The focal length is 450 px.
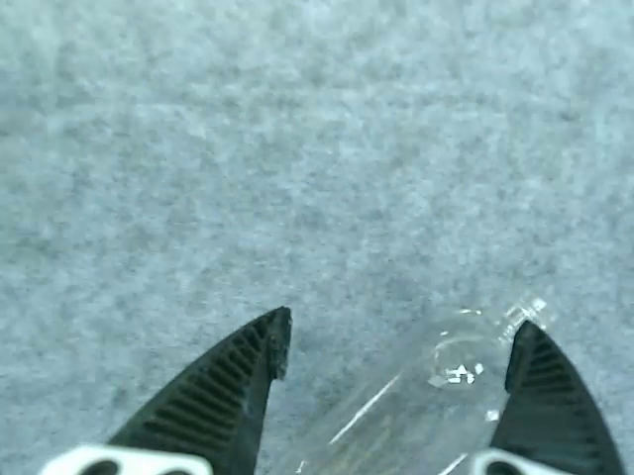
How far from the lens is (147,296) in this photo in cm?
14.2

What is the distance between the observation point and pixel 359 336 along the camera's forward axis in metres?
0.15

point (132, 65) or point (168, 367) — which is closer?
point (132, 65)

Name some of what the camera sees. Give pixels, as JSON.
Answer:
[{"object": "clear bottle", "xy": [425, 401]}]

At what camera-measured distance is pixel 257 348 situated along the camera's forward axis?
4.25 inches

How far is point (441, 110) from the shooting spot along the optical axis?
131 mm

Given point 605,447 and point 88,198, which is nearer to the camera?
point 605,447

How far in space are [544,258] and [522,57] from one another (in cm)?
6.3

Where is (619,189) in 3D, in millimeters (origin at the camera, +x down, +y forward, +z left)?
(-15, 141, -91)

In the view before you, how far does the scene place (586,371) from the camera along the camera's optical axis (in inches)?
6.37

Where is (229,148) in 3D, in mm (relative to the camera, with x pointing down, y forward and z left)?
(-26, 130, 29)

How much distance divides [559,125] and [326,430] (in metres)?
0.13

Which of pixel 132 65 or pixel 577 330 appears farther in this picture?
pixel 577 330

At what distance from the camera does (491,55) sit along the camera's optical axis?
0.418 ft

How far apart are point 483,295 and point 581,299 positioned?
34mm

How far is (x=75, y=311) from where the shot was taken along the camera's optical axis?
143 mm

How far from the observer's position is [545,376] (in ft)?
0.31

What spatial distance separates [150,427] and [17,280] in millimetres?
88
